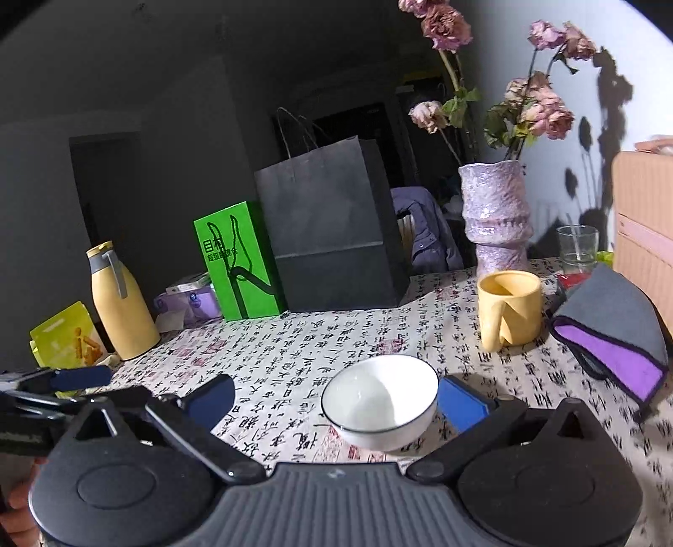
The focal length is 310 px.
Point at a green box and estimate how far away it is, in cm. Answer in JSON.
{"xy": [238, 261], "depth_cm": 70.1}
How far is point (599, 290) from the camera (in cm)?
30.7
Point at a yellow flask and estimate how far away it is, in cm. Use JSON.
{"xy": [120, 303], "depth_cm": 66.3}
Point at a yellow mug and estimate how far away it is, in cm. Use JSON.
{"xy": [509, 309], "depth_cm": 35.9}
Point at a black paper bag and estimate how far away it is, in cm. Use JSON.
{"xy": [332, 227], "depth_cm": 58.5}
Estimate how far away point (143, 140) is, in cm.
266.0
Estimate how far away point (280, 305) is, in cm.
72.7
